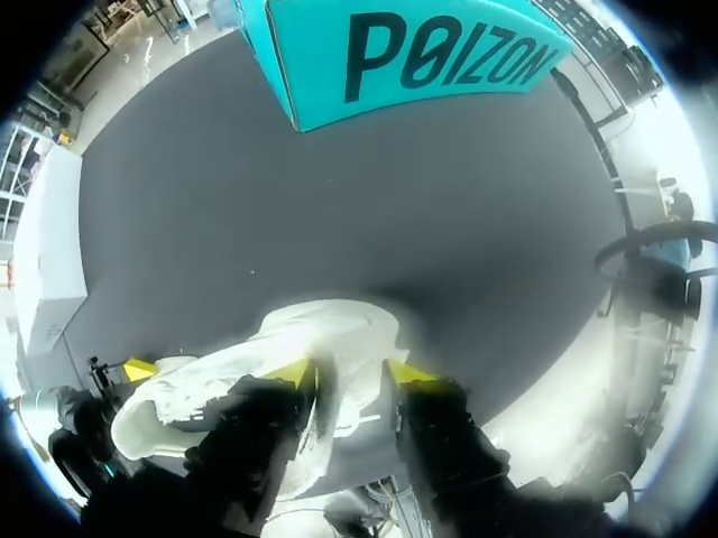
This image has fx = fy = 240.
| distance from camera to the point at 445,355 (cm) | 21.8 |
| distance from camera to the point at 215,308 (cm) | 20.4 |
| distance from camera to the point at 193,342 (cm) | 20.2 |
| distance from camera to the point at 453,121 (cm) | 21.8 |
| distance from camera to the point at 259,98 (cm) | 20.4 |
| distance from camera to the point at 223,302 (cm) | 20.4 |
